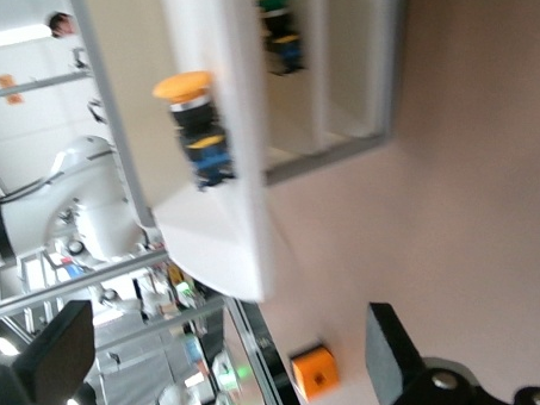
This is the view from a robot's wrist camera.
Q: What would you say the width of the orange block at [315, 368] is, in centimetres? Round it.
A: 9 centimetres
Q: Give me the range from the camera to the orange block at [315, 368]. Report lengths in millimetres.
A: 903 millimetres
